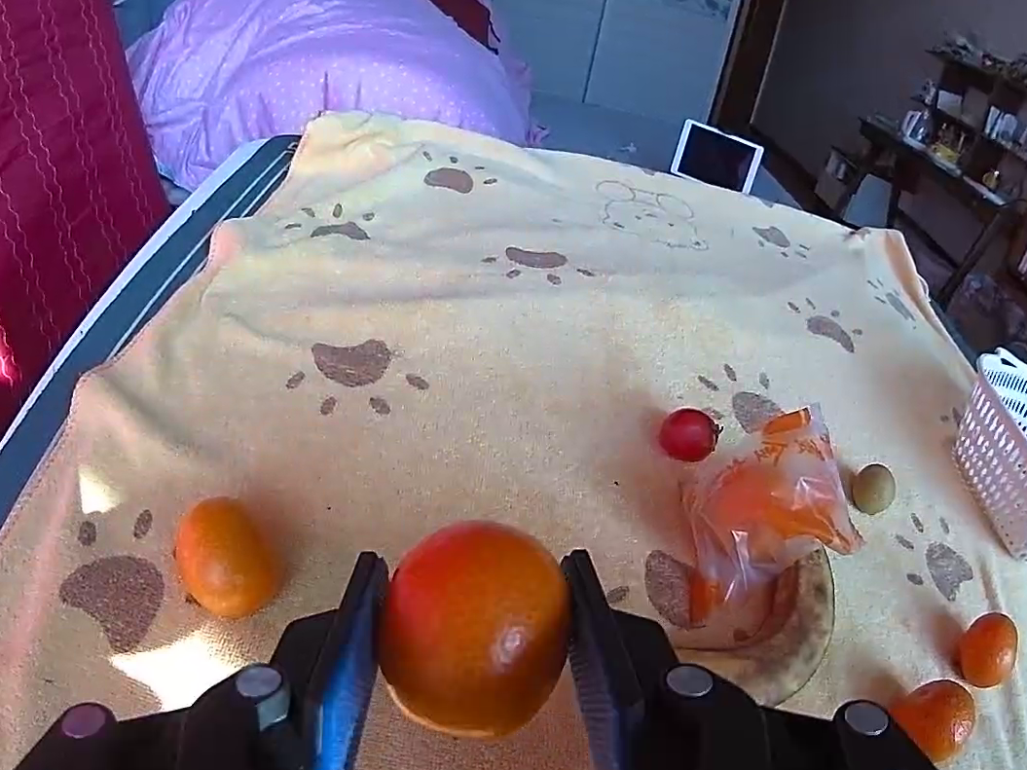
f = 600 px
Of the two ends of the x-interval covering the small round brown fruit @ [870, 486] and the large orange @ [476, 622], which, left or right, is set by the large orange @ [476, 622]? Left.
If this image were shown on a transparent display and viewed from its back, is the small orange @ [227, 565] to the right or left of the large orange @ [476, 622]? Right.
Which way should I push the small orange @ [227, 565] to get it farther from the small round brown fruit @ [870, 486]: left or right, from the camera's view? Left.
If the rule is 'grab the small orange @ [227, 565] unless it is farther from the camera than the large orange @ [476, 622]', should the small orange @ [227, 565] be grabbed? No.
